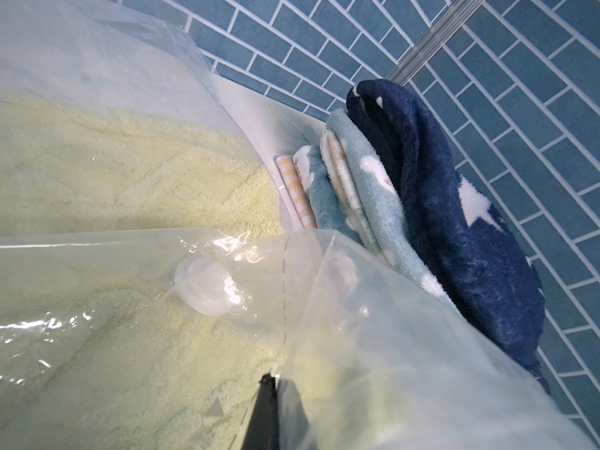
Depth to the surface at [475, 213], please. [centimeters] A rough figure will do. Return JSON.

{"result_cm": 31}

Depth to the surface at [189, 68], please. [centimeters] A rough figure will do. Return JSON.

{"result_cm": 37}

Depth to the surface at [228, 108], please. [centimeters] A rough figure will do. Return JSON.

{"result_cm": 40}

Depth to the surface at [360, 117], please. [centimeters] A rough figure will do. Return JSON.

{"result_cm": 32}

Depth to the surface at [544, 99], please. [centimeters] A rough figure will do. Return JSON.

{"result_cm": 50}

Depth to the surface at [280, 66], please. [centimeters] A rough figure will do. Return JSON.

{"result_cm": 50}

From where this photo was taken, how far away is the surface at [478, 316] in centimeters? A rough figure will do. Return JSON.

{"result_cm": 26}

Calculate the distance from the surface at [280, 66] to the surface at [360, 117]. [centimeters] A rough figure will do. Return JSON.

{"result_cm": 27}

